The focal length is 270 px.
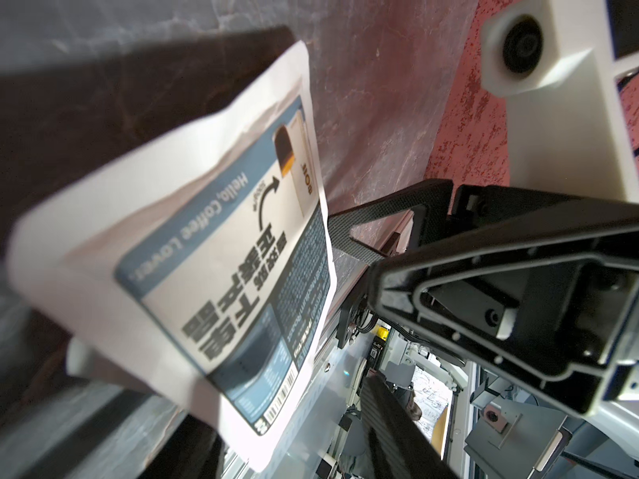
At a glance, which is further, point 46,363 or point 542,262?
point 542,262

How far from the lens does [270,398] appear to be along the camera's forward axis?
0.102 meters

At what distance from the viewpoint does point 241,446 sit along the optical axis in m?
0.091

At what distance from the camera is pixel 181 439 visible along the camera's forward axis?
0.064 meters

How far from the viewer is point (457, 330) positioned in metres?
0.095

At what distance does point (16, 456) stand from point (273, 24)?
0.406 ft

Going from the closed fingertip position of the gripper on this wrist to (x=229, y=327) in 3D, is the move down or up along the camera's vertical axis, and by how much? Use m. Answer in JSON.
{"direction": "up", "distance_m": 0.026}

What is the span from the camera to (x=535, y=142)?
136 mm

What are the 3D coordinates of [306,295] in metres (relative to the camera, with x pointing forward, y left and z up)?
(0.120, 0.006, -0.023)

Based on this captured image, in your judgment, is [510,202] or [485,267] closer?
[485,267]

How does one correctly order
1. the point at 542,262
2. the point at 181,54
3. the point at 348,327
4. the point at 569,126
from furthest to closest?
1. the point at 348,327
2. the point at 569,126
3. the point at 542,262
4. the point at 181,54

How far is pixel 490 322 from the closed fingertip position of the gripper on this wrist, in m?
0.100

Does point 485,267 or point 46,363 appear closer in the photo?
point 46,363

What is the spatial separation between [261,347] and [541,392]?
0.094 metres

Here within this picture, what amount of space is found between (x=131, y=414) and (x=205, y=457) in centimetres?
3.3

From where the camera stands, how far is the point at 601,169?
0.116 metres

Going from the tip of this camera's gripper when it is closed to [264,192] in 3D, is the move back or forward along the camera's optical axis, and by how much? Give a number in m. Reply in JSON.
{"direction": "back", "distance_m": 0.017}

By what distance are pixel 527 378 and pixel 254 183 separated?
0.108 m

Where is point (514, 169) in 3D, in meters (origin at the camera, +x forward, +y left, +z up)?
(0.151, -0.102, 0.034)

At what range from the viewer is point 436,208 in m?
0.168

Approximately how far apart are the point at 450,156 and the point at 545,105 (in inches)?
18.75

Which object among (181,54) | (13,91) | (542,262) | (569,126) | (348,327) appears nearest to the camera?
(13,91)

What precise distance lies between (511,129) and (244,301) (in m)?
0.153

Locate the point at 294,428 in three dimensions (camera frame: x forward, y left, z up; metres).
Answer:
(0.269, 0.027, -0.177)

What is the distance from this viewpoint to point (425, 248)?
0.303 feet

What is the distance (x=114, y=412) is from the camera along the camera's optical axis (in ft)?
0.251

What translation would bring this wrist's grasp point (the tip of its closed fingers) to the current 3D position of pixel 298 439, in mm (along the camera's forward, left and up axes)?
(213, 17, -164)
